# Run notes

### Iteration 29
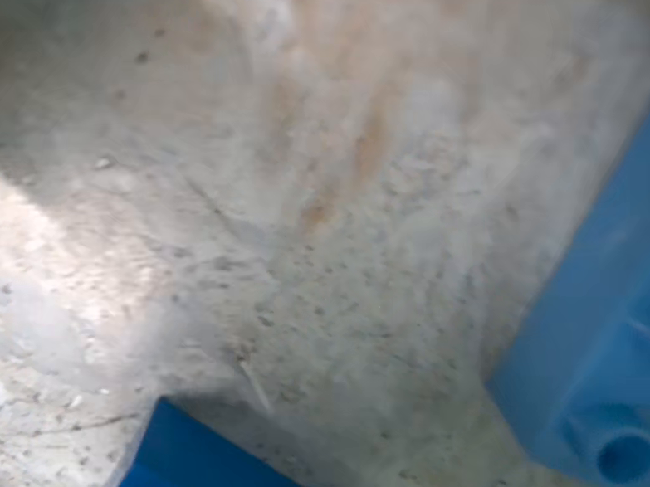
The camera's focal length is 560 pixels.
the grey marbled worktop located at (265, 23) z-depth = 87 mm.
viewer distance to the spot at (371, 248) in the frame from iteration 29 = 99 mm.
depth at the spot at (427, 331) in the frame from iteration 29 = 104 mm.

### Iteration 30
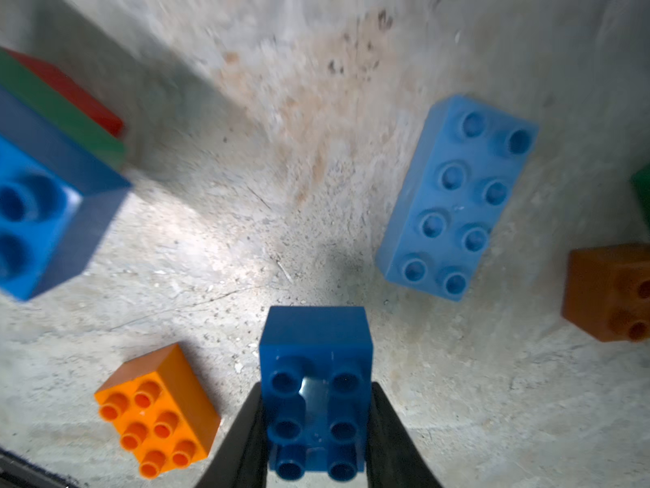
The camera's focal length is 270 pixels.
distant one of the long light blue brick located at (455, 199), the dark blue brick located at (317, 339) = The long light blue brick.

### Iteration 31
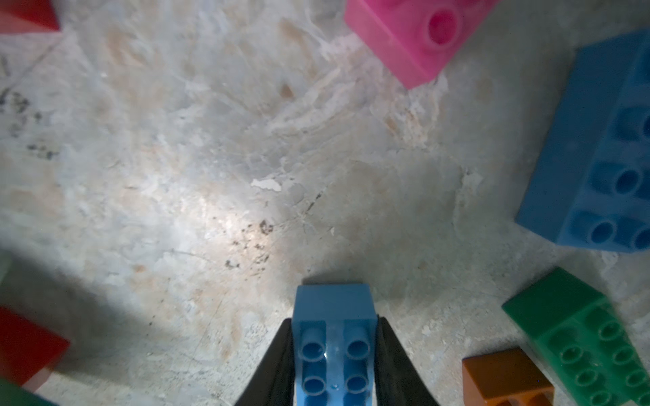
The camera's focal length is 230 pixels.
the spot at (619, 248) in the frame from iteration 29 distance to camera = 89 mm.
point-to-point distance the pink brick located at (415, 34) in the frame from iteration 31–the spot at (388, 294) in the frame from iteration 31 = 96 mm.
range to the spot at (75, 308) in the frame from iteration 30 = 122 mm.
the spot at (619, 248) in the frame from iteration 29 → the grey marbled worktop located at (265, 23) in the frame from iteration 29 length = 59 mm.
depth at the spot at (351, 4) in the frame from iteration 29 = 88 mm.
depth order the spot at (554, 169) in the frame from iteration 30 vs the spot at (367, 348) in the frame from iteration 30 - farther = The spot at (554, 169) in the frame from iteration 30.
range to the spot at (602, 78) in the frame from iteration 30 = 112 mm.
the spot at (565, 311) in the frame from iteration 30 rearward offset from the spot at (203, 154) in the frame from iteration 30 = 27 mm.
